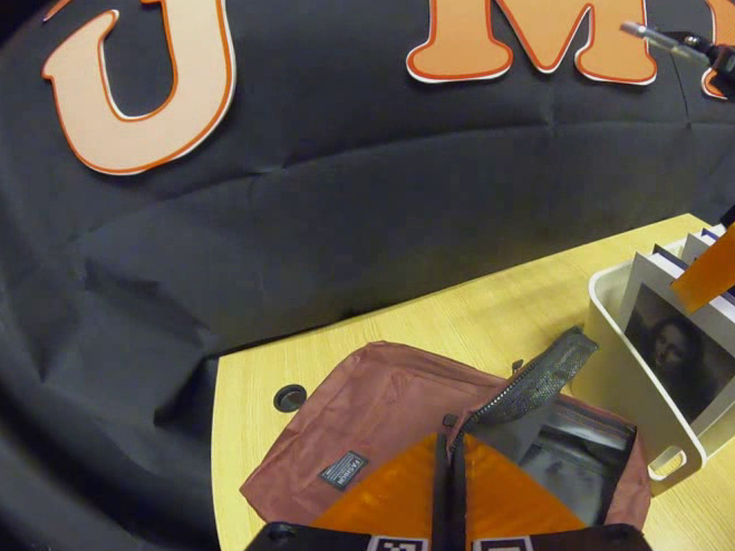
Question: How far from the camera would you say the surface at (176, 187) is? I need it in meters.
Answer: 0.379 meters from the camera.

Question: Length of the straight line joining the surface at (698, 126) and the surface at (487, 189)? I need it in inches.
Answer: About 20.3 inches.

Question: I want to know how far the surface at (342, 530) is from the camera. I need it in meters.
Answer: The depth is 0.072 meters.

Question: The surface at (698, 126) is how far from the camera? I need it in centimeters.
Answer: Looks like 41.6 centimeters.

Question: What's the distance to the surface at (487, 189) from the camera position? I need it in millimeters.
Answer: The surface at (487, 189) sits about 468 millimeters away.

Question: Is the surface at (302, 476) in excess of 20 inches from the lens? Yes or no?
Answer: No.

